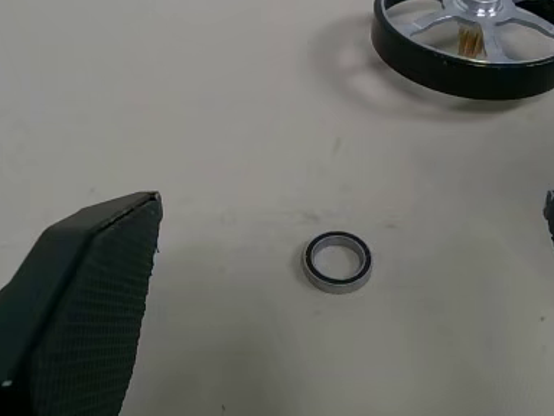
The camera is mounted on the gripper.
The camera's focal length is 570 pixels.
Operator: is the spot at (121, 341) behind the spot at (358, 410) depth-wise
Return a boolean.
Robot: False
Operator: Report the point-to-point distance between the spot at (394, 124) and the spot at (279, 176).
Robot: Approx. 5.0cm
Operator: Give me the depth of the spot at (475, 361).
Robot: Approx. 12.8cm
